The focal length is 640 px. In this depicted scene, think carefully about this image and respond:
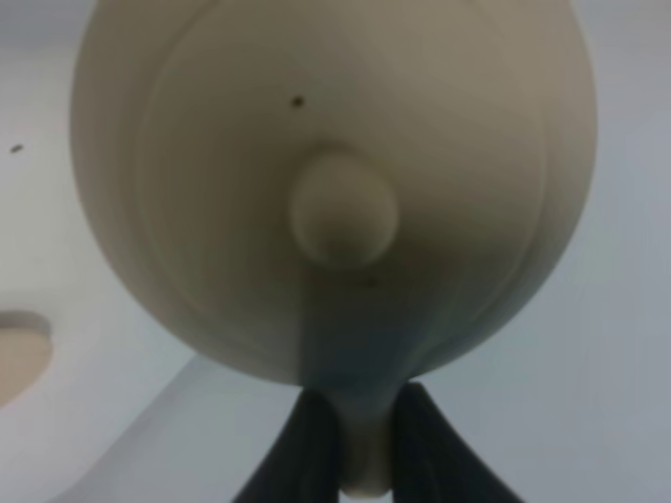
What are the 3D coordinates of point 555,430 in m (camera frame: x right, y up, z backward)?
(0.154, -0.127, -0.458)

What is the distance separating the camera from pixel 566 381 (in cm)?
44.0

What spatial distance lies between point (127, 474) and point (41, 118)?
0.439 metres

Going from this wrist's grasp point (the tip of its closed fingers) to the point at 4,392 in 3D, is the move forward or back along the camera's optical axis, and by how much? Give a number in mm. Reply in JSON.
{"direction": "forward", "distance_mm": 244}

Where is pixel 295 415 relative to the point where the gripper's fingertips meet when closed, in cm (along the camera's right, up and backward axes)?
(-0.9, 0.4, 1.7)

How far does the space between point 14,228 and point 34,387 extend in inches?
6.76

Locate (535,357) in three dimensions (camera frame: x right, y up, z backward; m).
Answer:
(0.136, -0.073, -0.444)

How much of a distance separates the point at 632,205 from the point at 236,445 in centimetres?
36.7

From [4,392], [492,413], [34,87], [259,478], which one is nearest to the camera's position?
[259,478]

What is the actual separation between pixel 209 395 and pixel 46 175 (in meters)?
0.337

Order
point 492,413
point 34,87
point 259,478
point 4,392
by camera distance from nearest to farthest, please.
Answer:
1. point 259,478
2. point 34,87
3. point 4,392
4. point 492,413

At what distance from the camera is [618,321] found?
41.0 cm

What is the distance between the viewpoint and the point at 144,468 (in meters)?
0.578

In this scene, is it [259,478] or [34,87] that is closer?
[259,478]

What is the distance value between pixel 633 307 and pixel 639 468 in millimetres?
122

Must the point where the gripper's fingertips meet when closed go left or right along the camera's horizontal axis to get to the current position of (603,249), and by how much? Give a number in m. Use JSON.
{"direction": "right", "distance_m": 0.160}

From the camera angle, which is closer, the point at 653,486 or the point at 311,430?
the point at 311,430

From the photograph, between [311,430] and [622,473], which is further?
[622,473]

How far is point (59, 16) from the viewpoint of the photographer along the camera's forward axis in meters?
0.201

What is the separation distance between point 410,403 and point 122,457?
21.61 inches

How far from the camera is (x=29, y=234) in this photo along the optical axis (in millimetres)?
284

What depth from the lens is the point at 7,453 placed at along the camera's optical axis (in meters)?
0.465

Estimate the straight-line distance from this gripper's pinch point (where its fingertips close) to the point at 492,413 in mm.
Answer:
385

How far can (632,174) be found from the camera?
0.370 m

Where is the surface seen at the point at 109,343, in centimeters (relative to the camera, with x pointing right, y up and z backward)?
(-15.1, -6.0, -42.7)

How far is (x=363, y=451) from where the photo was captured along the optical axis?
10.9 centimetres

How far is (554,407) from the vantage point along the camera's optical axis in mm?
452
